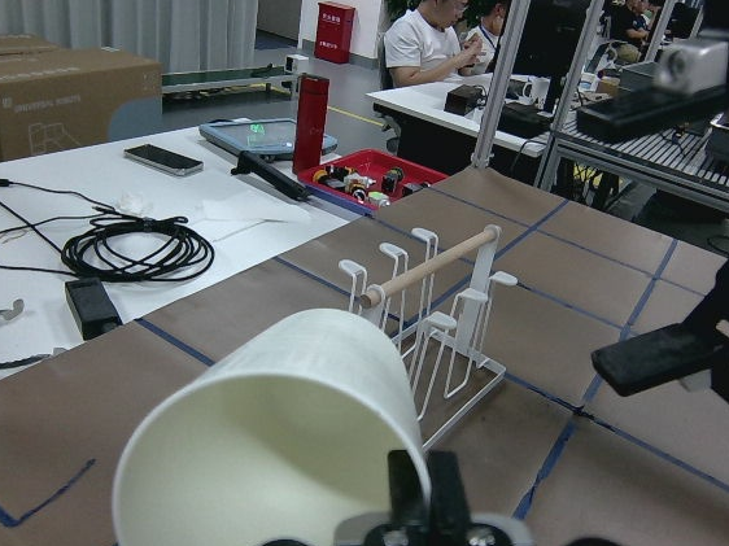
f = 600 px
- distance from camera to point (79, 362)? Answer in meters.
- 0.640 meters.
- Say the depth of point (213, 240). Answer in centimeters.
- 107.4 centimeters.
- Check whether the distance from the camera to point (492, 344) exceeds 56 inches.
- No.
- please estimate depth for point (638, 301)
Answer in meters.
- 0.977 meters.
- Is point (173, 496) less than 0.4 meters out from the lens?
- Yes.
